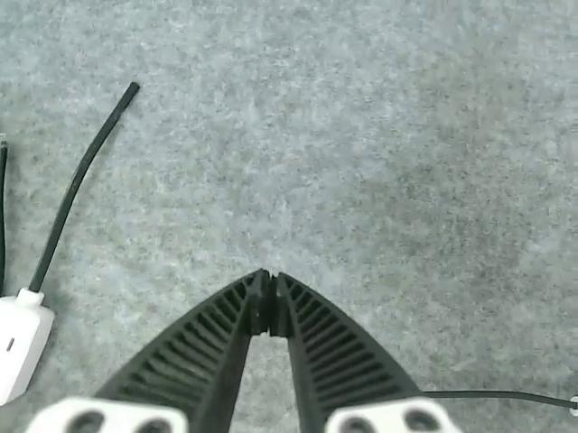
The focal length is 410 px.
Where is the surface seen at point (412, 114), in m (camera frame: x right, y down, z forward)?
(0.073, -0.066, 0.260)

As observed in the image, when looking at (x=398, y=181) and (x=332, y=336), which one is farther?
(x=398, y=181)

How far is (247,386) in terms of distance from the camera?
0.224m

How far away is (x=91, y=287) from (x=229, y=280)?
7.9cm

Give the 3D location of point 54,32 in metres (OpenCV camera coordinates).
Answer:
(-0.162, -0.124, 0.271)

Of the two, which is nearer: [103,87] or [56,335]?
[56,335]

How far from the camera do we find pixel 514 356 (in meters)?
0.229

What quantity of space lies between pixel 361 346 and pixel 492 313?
0.168 metres

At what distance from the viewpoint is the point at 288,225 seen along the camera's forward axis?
0.244 meters

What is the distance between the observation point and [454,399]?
224mm

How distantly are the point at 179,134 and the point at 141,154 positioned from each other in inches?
1.03

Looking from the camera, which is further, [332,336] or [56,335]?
[56,335]

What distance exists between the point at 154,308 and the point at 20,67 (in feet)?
0.601

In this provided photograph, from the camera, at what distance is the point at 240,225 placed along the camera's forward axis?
0.798 ft

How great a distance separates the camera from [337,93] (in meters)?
0.263

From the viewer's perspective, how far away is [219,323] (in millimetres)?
109

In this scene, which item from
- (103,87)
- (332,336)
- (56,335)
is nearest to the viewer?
(332,336)

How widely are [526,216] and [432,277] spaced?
7.0 centimetres

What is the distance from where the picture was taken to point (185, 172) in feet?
0.820

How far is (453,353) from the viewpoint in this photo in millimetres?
229

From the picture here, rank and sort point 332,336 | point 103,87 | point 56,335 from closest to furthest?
point 332,336 → point 56,335 → point 103,87

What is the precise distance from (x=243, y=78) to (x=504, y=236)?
18.9 centimetres

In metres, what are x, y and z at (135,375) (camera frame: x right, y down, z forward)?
(-0.034, 0.034, 0.087)
